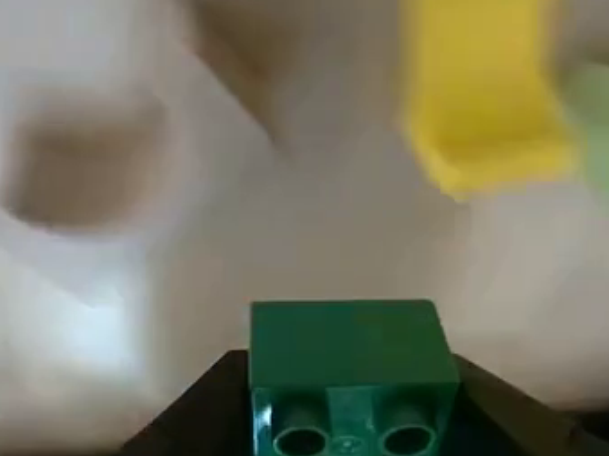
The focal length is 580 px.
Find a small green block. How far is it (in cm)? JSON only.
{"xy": [353, 376], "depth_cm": 8.1}
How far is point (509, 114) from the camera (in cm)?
12.8
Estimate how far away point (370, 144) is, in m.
0.154
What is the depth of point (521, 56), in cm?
13.1
